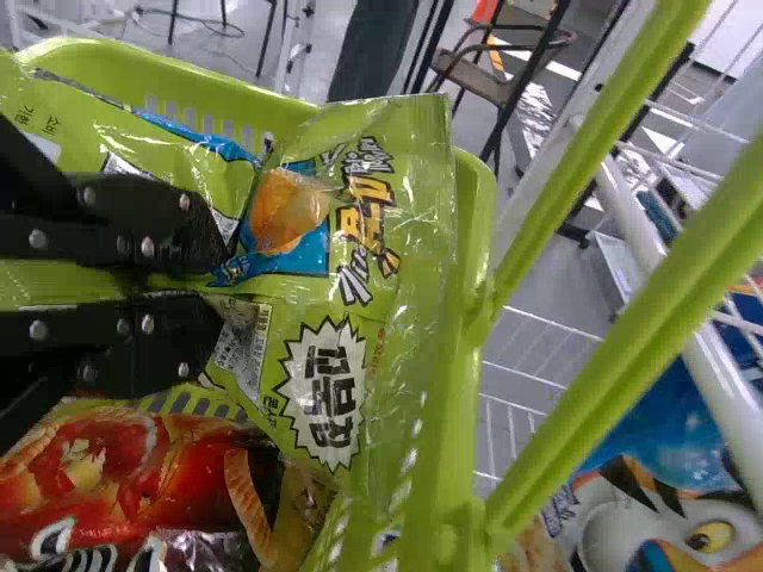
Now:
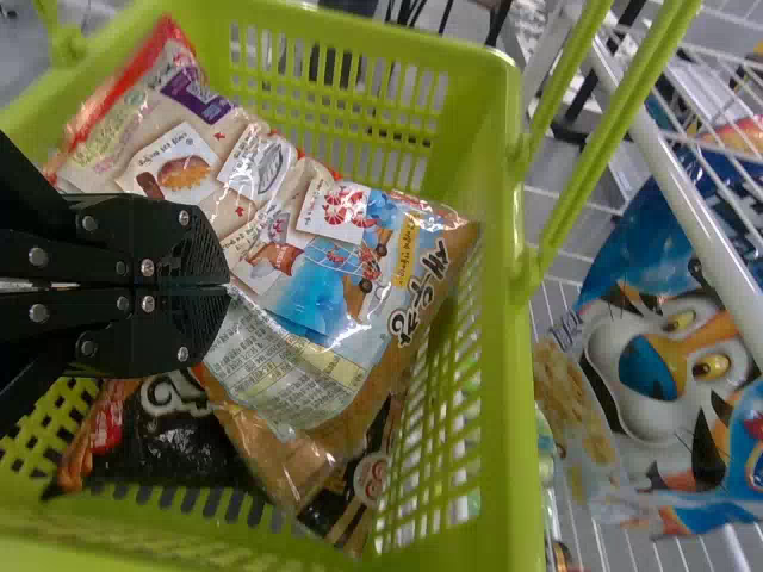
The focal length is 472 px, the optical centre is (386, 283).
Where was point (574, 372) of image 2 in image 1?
[562, 570]
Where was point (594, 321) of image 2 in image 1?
[592, 504]
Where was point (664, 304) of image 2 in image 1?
[688, 503]
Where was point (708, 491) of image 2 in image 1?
out of view
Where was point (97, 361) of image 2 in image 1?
on the gripper
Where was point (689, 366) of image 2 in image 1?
out of view
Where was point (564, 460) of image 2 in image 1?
out of view
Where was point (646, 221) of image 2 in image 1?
[662, 381]
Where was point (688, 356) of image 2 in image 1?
out of view
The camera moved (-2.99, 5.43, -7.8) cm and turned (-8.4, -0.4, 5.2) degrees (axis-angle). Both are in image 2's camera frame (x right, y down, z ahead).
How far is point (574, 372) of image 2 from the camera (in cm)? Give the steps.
Same point in image 1: (562, 570)
Lens distortion: small
Corrected for the turn = (562, 570) rotated by (8.4, 0.4, -5.2) degrees = (574, 468)
Shift in y = 468 - 372 = 96 px
Pixels from centre = 468 - 283 = 185 px
Depth = (focal length × move down - pixels from centre × move ahead) / shift = (472 × 5.43 - 185 × (-7.8)) / 96 = (2562.96 - (-1443)) / 96 = 4005.96 / 96 = 41.7 cm
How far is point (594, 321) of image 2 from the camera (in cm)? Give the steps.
Same point in image 1: (592, 504)
Lens distortion: small
Corrected for the turn = (592, 504) rotated by (8.4, 0.4, -5.2) degrees = (600, 407)
Shift in y = 407 - 321 = 86 px
Pixels from centre = 407 - 283 = 124 px
Depth = (focal length × move down - pixels from centre × move ahead) / shift = (472 × 5.43 - 124 × (-7.8)) / 86 = (2562.96 - (-967.2)) / 86 = 3530.16 / 86 = 41.0 cm
